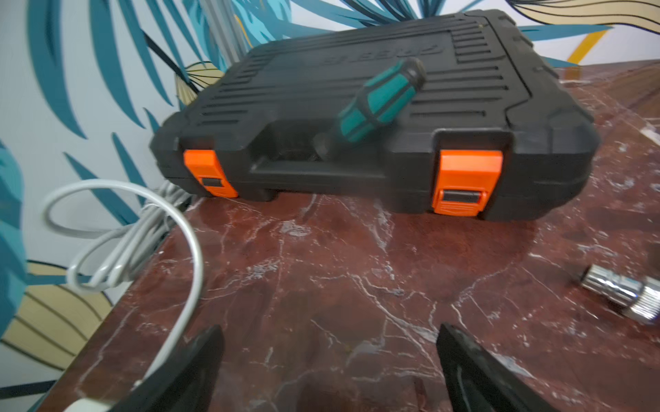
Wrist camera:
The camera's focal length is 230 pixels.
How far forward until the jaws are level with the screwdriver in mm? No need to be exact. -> 100 millimeters
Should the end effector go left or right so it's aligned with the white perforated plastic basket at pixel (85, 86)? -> Not in the image
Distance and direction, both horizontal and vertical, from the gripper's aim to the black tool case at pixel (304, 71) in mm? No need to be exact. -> Left by 29 millimeters, up by 97 millimeters
